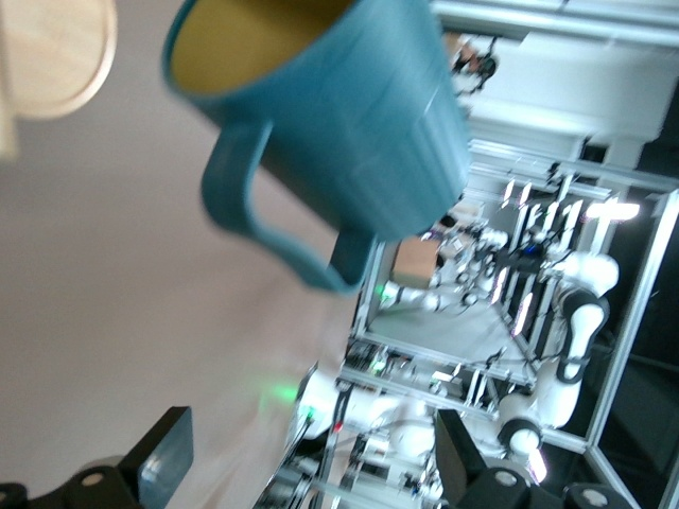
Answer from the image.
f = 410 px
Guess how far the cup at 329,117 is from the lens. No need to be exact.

approx. 11 centimetres

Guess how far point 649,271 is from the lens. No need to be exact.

approx. 135 centimetres

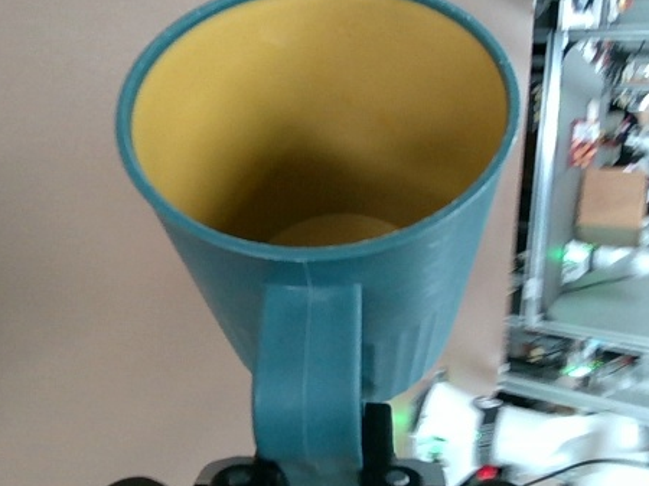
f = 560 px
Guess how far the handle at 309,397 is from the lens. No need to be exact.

approx. 9 centimetres

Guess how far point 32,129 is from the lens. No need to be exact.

approx. 36 centimetres

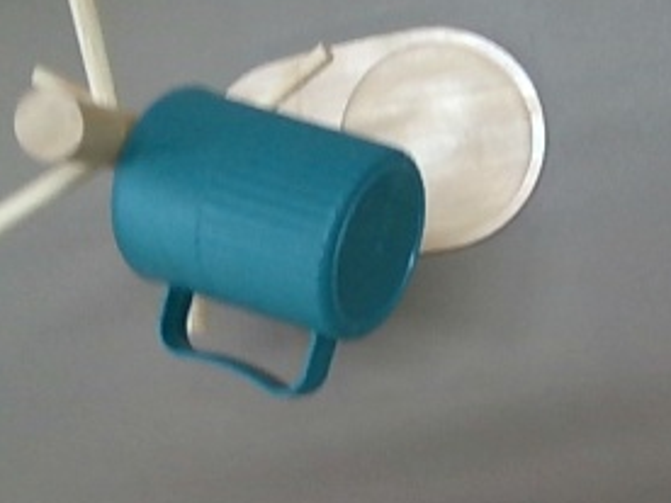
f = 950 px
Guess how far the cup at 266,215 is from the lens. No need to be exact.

approx. 36 centimetres

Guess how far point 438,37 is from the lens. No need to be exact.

approx. 59 centimetres

